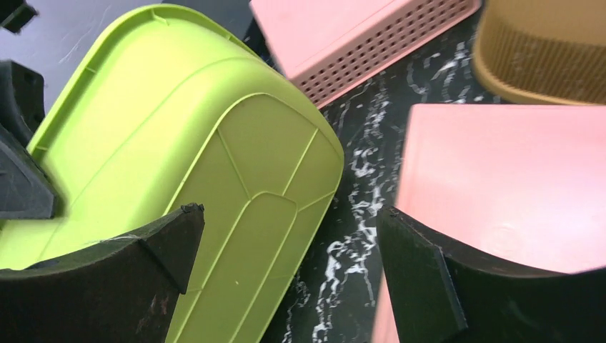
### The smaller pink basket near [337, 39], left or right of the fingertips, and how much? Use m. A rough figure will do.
0.06m right

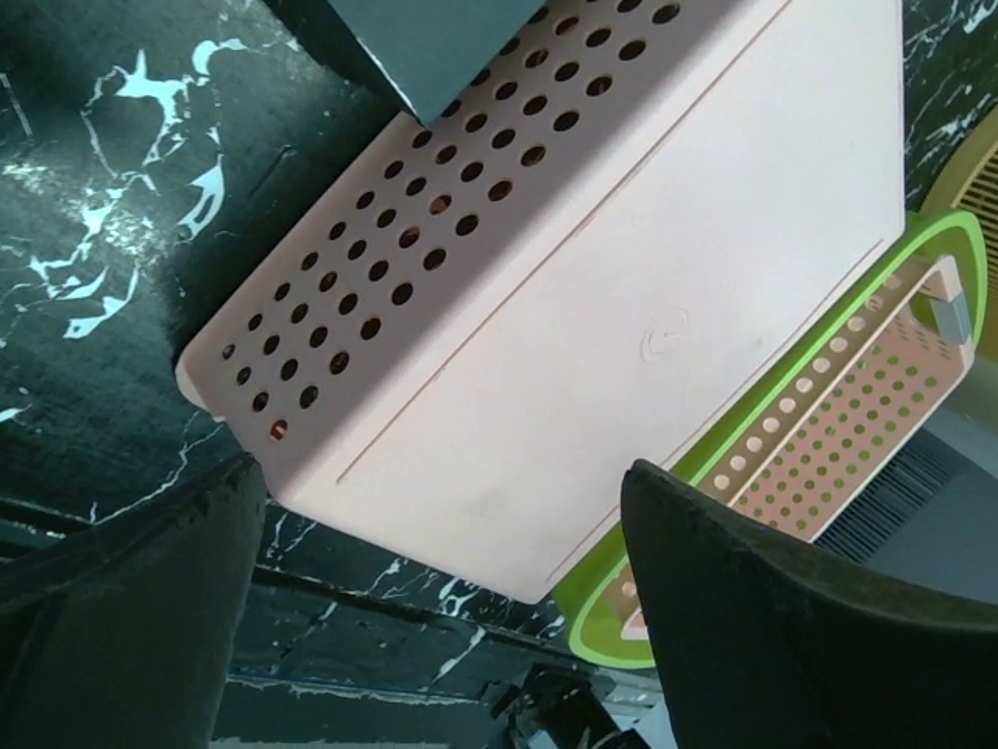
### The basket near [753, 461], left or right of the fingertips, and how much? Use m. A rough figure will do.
0.19m right

